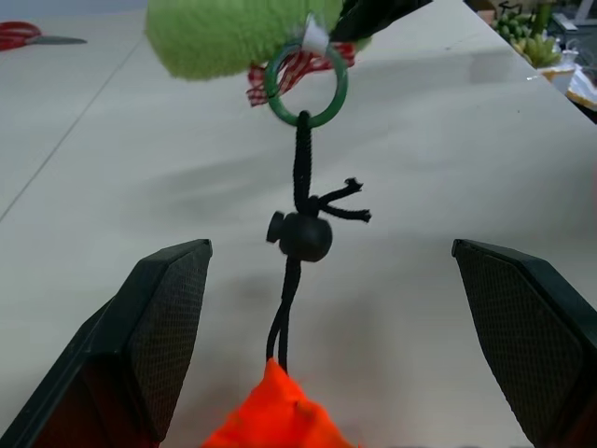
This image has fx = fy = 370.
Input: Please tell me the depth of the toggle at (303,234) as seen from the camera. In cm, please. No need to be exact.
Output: 10 centimetres
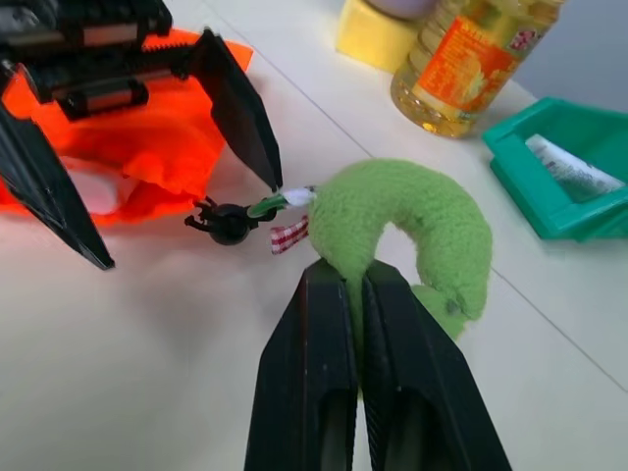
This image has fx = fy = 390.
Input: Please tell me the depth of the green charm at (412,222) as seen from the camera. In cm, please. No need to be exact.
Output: 10 centimetres
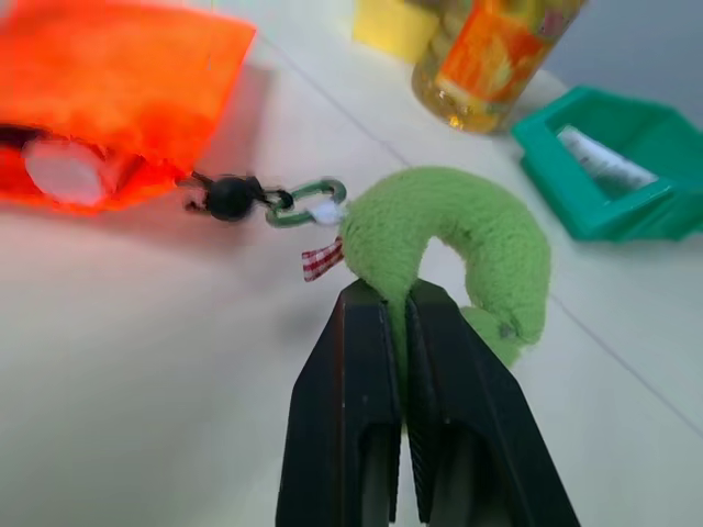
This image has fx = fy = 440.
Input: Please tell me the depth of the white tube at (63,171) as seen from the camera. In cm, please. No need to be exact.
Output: 18 centimetres
